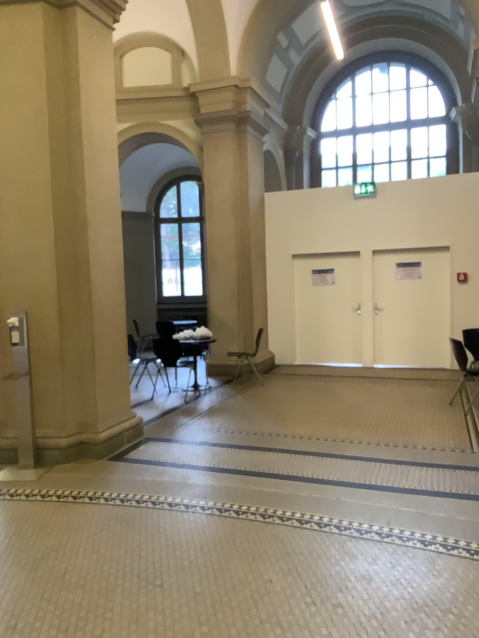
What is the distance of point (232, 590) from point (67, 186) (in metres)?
3.55

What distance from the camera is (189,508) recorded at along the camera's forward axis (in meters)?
3.63

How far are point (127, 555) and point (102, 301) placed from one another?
8.12 feet

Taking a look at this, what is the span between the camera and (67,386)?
187 inches

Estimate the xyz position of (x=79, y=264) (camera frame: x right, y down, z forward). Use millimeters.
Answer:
(-1433, -473, 4785)

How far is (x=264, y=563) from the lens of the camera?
2891 millimetres

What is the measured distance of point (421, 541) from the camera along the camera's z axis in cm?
308

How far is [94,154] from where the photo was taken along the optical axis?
4859mm

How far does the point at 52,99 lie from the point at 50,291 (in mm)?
1655

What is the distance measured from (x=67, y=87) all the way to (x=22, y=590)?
12.9 feet

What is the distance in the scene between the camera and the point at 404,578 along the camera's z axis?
8.91 feet

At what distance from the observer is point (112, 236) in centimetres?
495

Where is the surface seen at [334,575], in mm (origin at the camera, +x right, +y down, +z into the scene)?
(482, 1330, 2756)

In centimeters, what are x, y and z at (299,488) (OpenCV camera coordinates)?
(43, 126, 393)

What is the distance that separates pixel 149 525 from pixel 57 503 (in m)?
0.81

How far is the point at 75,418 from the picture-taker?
480 cm

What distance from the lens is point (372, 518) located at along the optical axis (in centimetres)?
340

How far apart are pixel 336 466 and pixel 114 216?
295 centimetres
